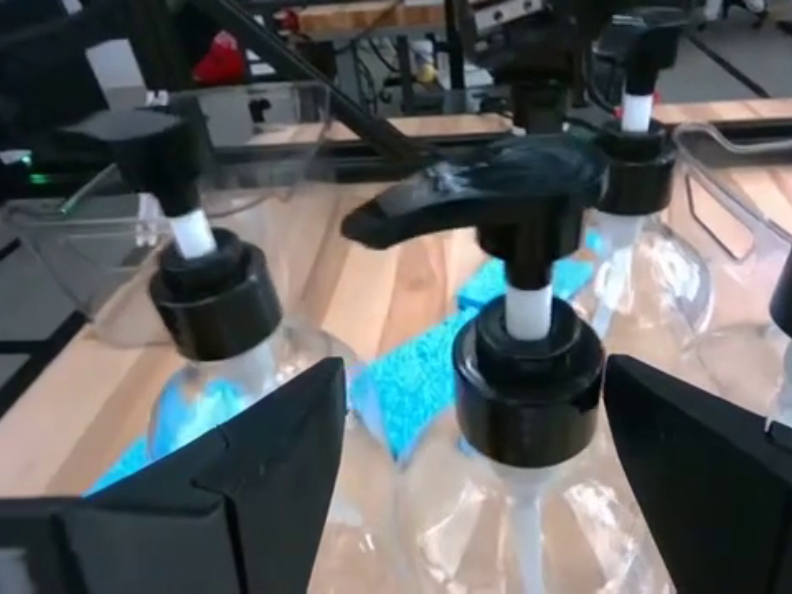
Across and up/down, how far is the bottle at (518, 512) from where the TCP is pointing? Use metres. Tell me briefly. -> Needs 0.006 metres to the right and 0.024 metres down to point at the bottle at (518, 512).
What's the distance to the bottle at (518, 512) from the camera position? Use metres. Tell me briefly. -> Looks like 0.110 metres.
